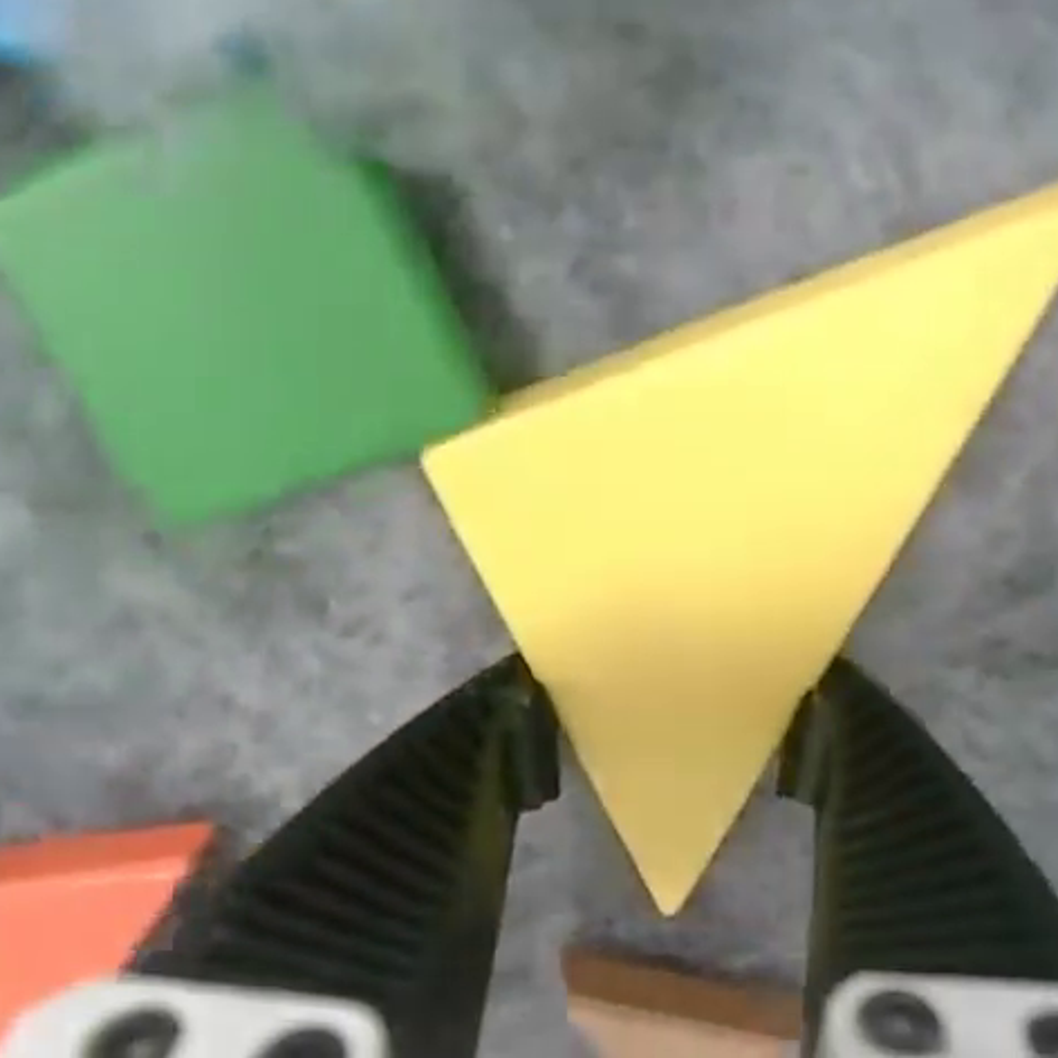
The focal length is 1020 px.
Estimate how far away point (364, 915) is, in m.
0.085
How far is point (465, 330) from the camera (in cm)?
10.1
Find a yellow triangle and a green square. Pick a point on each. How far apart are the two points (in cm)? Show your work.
Yellow triangle: at (752, 465), depth: about 10.3 cm
Green square: at (227, 341), depth: about 9.5 cm
Offset in the image plane: about 5.1 cm
Depth offset = 10.3 - 9.5 = 0.8 cm
Straight-line distance = sqrt(offset in the image plane^2 + depth offset^2) = sqrt(5.1^2 + 0.8^2) = 5.2 cm
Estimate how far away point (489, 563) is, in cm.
10.6
